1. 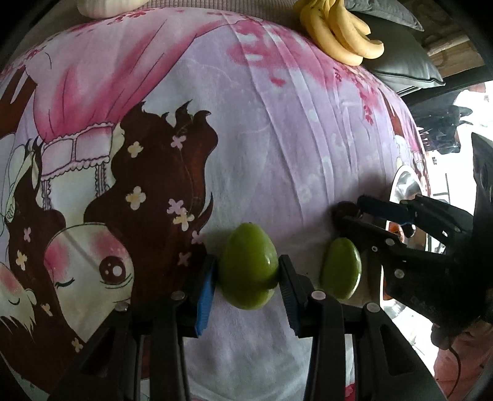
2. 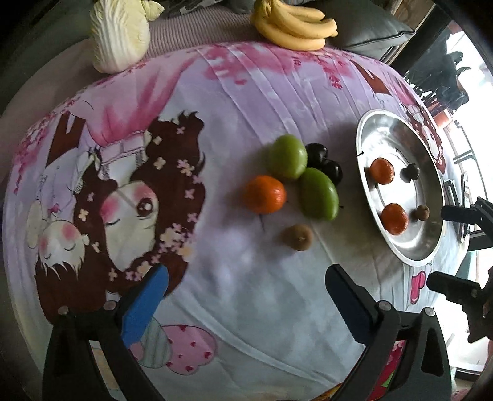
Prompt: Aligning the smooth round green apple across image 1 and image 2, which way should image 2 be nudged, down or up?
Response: Down.

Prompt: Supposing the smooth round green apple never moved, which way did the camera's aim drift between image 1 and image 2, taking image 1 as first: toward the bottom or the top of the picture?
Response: The bottom.

